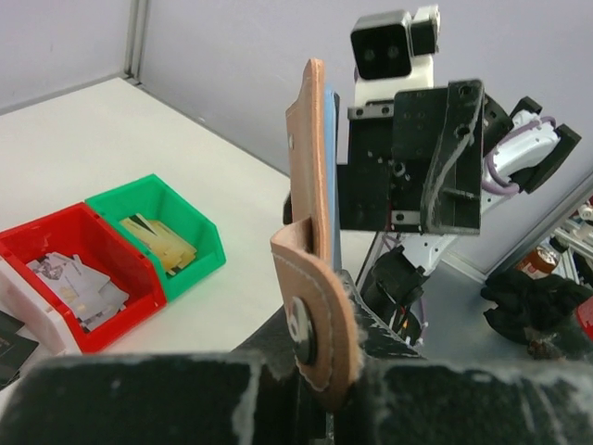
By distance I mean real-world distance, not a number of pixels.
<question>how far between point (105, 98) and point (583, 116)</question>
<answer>0.962 m</answer>
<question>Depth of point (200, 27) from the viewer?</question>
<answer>0.907 m</answer>
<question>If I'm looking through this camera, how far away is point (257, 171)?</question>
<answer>0.904 m</answer>
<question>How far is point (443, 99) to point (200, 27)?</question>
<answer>0.796 m</answer>
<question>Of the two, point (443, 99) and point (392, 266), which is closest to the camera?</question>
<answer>point (443, 99)</answer>
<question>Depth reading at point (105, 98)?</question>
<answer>0.892 m</answer>
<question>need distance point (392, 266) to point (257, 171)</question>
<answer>0.404 m</answer>
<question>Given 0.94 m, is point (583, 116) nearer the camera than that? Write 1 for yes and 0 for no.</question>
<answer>1</answer>
